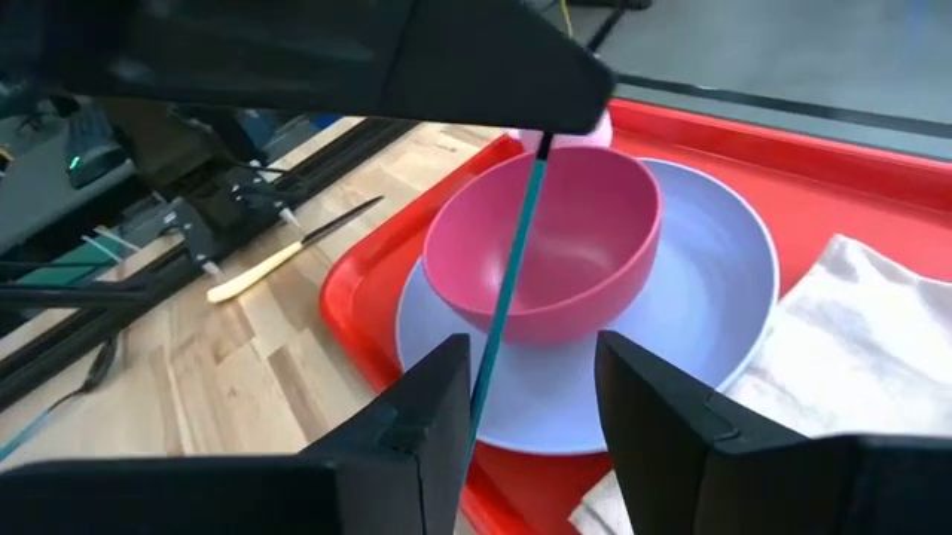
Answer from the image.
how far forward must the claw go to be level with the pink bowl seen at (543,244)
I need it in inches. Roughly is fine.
about 10 in
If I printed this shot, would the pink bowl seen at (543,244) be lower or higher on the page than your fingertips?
higher
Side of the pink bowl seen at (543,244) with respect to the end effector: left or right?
right
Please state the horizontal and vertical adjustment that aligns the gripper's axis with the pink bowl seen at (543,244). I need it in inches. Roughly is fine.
1 in right / 2 in down
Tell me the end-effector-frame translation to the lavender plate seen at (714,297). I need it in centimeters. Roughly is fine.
13 cm right / 7 cm down / 18 cm forward
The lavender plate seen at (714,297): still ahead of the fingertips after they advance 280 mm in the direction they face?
no
